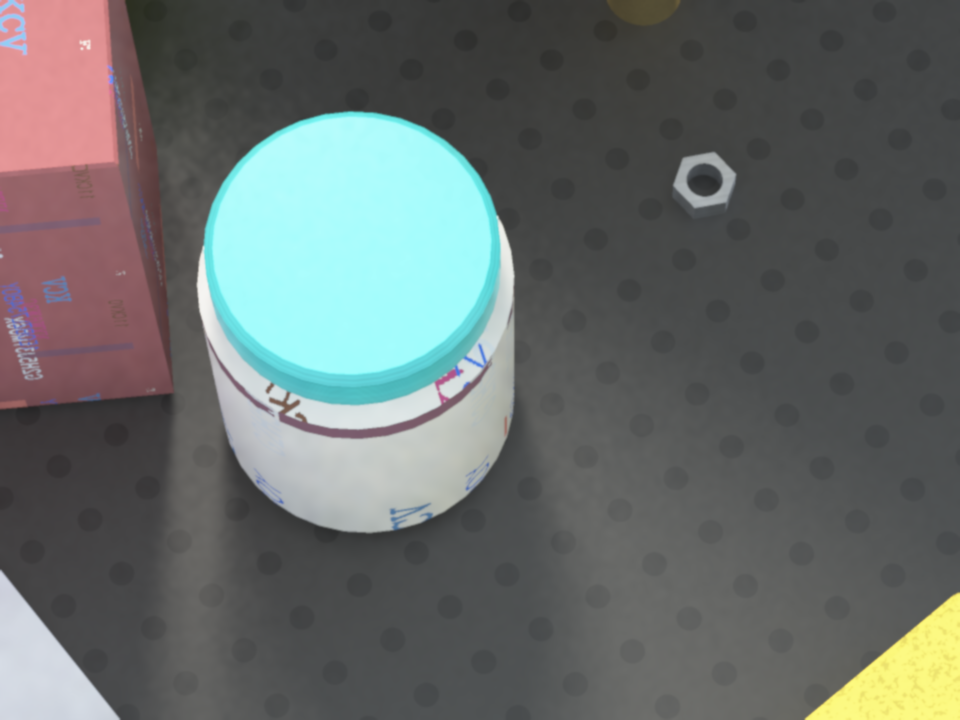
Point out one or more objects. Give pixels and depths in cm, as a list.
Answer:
- nut [708,168]: 88.5 cm

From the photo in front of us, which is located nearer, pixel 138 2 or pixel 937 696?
pixel 937 696

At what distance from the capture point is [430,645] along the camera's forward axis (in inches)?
33.43

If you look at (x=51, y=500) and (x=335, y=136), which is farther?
(x=51, y=500)

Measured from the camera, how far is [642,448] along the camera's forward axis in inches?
34.06

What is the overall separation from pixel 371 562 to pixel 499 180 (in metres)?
0.098

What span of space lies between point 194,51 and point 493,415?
132 millimetres

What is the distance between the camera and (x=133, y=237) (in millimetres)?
782

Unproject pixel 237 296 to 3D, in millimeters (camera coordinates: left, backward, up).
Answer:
(49, -777, 13)

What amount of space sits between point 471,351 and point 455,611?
84mm

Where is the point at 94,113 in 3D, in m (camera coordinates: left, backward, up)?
(0.076, -0.751, 0.049)

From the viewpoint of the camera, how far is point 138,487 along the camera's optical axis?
863 mm

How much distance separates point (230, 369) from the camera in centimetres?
79.3

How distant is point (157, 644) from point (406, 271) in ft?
0.400

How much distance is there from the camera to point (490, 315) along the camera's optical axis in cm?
78.8

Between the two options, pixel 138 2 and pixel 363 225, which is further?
pixel 138 2

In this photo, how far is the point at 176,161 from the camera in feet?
2.924

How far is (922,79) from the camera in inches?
35.31
